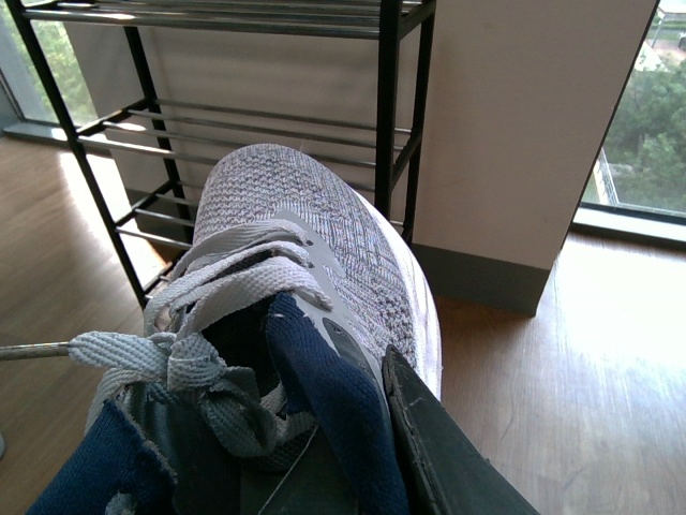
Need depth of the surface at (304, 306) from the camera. ~85 millimetres.
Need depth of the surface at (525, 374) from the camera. ~731 millimetres.
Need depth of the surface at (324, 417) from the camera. ~69 millimetres.
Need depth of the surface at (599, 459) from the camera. ~624 millimetres.
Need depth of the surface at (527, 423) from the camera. ~665 millimetres.
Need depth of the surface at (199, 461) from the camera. ~82 millimetres.
